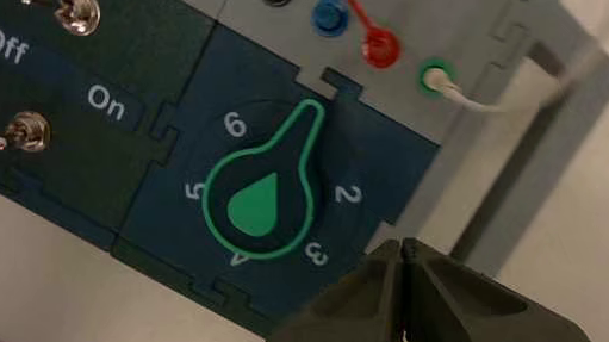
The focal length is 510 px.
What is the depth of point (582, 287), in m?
0.253
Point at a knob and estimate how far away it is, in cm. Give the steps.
Position in the image: (261, 203)
Edges: (208, 173), (314, 181)
Span in pixels = √((314 - 208)² + (181 - 173)²) = 106 px
Physical span ≈ 3.9 cm
Distance from the camera = focal length · physical span / span in pixels = 510 · 3.9 / 106 = 18.8 cm
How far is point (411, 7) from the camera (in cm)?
18.9
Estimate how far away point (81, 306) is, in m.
0.318
